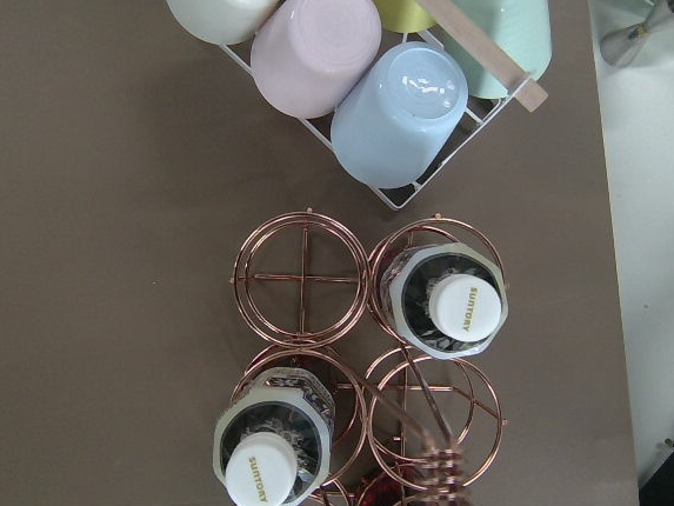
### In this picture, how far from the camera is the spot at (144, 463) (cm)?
The camera is 44.7 centimetres from the spot at (144, 463).

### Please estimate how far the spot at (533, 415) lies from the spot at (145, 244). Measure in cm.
It comes to 35.8 centimetres.

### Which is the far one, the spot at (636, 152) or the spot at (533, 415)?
It's the spot at (636, 152).

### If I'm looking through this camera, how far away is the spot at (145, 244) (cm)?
Close to 45.3 centimetres.

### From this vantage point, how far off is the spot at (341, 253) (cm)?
Estimated at 46.3 centimetres.

